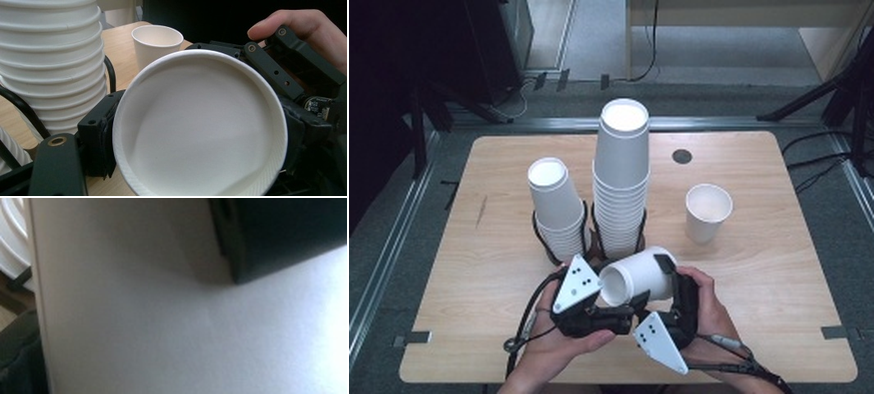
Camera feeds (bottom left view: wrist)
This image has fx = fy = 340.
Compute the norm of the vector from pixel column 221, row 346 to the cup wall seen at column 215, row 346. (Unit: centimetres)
Straight line: 0.1 centimetres.
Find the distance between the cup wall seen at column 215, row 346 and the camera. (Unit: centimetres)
Close to 5.3 centimetres.
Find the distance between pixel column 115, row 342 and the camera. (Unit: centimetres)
It's 5.5 centimetres away.
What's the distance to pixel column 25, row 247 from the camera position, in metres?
It's roughly 0.229 metres from the lens.
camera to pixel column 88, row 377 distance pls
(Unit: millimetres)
Roughly 59 millimetres from the viewpoint.
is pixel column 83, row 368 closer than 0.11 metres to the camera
yes
